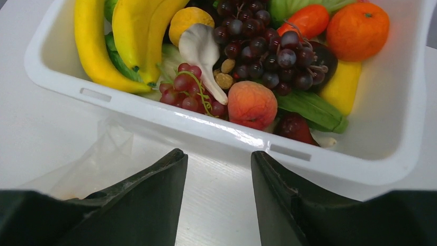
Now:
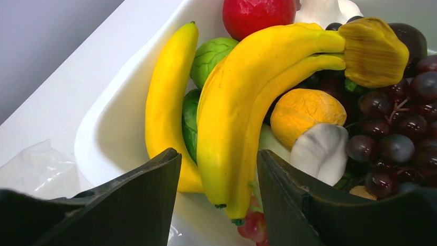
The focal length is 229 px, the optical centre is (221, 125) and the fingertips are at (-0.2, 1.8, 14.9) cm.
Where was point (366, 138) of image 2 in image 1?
[221, 27]
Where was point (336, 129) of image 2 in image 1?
[203, 25]
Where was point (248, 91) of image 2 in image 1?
[143, 9]
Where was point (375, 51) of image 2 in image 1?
out of view
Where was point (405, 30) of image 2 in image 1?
out of view
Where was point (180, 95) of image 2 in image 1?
[100, 26]
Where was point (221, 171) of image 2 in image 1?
[130, 46]
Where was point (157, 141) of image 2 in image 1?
[90, 59]
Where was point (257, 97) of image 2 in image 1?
[153, 15]
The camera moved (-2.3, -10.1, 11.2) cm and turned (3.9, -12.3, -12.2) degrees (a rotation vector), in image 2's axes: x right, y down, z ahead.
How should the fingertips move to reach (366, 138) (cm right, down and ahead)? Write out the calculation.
Same point in image 1: (221, 27)
Lens distortion: small
Corrected for the turn = (221, 27) rotated by (-3.9, 12.3, 12.2) degrees = (289, 49)
Parallax in y = 49 - 138 = -89 px
Pixels from centre = 49 - 125 = -76 px
Depth = (focal length * move down - pixels from centre * move ahead) / parallax = (229 * (-10.1) - (-76) * 11.2) / (-89) = (-2312.9 - (-851.2)) / (-89) = -1461.7 / (-89) = 16.4 cm
Right of the camera = (x - centre x) * depth / focal length = (366 - 221) * 16.4 / 229 = 10.4 cm
Down from the camera = (y - centre y) * depth / focal length = (138 - 125) * 16.4 / 229 = 0.9 cm
Offset = (right, down, depth) - fingertips = (10.4, 0.9, 16.4) - (-0.2, 1.8, 14.9) = (10.6, -0.9, 1.5) cm
Between the fingers? no
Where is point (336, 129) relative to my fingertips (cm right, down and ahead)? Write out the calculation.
Same point in image 1: (203, 25)
Lens distortion: small
Corrected for the turn = (203, 25) rotated by (-3.9, 12.3, 12.2) degrees = (272, 45)
Parallax in y = 45 - 129 = -84 px
Pixels from centre = 45 - 125 = -80 px
Depth = (focal length * move down - pixels from centre * move ahead) / parallax = (229 * (-10.1) - (-80) * 11.2) / (-84) = (-2312.9 - (-896)) / (-84) = -1416.9 / (-84) = 16.9 cm
Right of the camera = (x - centre x) * depth / focal length = (336 - 221) * 16.9 / 229 = 8.5 cm
Down from the camera = (y - centre y) * depth / focal length = (129 - 125) * 16.9 / 229 = 0.3 cm
Offset = (right, down, depth) - fingertips = (8.5, 0.3, 16.9) - (-0.2, 1.8, 14.9) = (8.7, -1.5, 2.0) cm
Between the fingers? no
